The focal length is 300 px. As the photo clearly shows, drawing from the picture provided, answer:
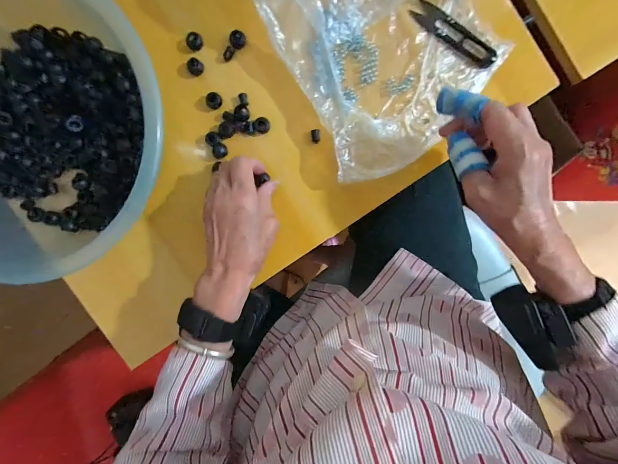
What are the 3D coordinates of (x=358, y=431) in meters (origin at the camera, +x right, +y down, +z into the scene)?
(0.029, 0.118, 0.180)

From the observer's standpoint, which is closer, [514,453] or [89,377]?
[514,453]

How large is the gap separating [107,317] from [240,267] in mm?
212

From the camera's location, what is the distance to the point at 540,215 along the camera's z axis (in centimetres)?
24.2

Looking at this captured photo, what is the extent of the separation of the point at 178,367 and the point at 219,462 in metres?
0.098

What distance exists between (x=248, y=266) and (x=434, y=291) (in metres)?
0.236

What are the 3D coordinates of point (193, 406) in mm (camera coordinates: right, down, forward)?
(-100, 151, 264)

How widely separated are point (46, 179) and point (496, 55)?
516mm

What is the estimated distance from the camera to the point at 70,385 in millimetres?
588

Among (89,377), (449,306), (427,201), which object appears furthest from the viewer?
(89,377)

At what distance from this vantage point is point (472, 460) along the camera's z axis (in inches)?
6.43

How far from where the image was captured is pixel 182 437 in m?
0.254

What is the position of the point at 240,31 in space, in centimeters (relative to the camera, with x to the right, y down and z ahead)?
(-7.4, -21.6, 32.8)

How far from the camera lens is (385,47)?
32.7cm

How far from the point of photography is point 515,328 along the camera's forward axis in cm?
25.3

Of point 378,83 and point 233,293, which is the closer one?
point 233,293

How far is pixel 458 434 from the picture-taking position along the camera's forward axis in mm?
174

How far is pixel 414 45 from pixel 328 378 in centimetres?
34.2

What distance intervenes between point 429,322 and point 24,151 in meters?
0.488

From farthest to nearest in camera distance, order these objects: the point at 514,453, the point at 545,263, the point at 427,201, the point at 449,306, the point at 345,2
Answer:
the point at 427,201, the point at 449,306, the point at 345,2, the point at 545,263, the point at 514,453

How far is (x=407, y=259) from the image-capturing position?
0.388 m

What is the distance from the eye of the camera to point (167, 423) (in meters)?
0.256

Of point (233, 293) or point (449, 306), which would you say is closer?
point (233, 293)
